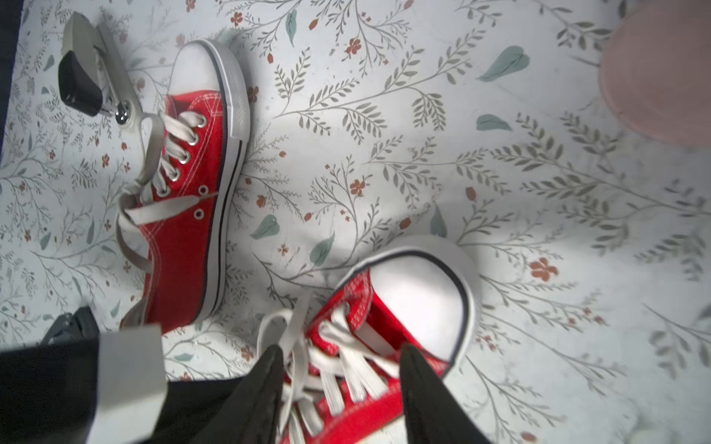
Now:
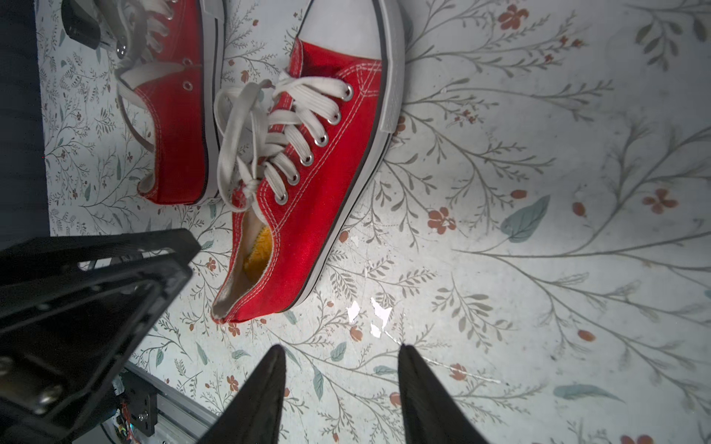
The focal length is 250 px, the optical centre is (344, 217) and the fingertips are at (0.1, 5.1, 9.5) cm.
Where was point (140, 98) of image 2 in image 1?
[144, 236]
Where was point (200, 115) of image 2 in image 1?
[205, 240]
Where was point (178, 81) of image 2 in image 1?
[189, 212]
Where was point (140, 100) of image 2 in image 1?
[144, 237]
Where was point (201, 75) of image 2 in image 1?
[215, 200]
